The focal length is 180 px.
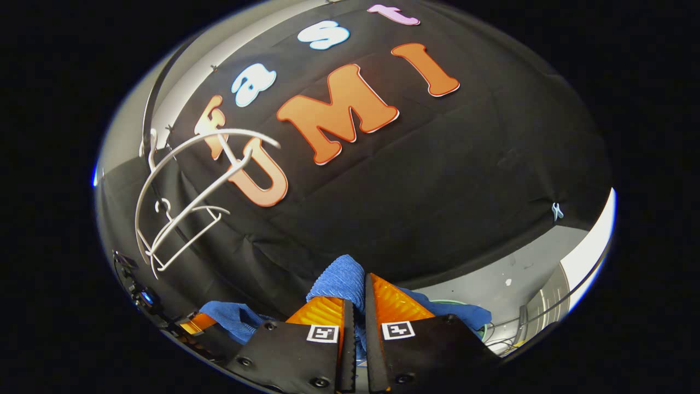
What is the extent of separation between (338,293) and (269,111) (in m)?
0.754

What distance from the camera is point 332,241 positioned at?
844mm

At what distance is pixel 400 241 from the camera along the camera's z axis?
0.806m

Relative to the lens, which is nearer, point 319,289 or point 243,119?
point 319,289

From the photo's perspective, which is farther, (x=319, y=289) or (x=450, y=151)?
(x=450, y=151)

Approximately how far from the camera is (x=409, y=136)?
0.577 meters

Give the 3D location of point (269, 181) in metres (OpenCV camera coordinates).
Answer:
(-0.368, -0.101, 0.721)

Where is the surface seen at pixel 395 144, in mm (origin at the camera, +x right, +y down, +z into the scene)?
(162, -237, 598)

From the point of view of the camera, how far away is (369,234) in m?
0.803

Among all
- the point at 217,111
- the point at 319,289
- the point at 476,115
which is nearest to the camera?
the point at 319,289

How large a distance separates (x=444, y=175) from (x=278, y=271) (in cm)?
99.9

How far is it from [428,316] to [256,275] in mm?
987

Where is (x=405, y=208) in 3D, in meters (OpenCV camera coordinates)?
(0.229, 0.036, 0.719)

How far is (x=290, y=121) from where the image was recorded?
593 mm

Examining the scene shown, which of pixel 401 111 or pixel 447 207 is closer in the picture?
pixel 401 111

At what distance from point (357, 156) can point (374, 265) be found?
0.662 metres

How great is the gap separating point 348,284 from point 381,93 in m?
0.653

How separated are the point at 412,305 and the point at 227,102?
1.002 meters

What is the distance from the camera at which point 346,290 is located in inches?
4.34

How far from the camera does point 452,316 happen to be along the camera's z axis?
0.203ft

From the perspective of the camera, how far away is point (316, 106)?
557 millimetres

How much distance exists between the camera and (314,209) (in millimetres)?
768

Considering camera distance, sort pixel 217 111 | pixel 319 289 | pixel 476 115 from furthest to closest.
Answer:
pixel 217 111
pixel 476 115
pixel 319 289
